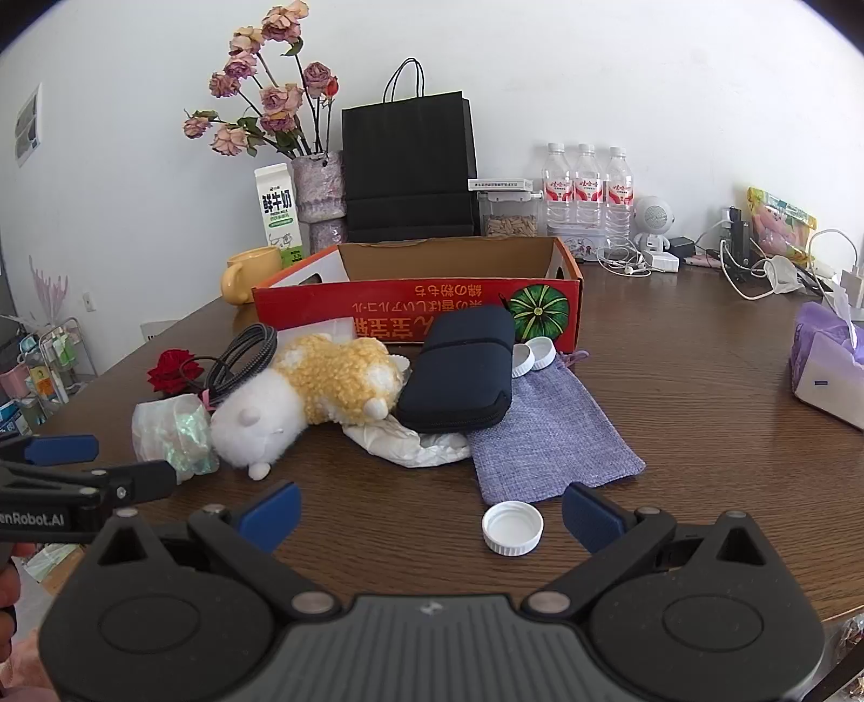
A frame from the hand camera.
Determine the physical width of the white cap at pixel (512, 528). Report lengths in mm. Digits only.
31
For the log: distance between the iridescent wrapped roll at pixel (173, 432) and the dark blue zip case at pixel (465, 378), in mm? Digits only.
190
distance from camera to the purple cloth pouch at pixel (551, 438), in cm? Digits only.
24.5
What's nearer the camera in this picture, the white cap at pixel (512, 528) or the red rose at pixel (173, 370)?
white cap
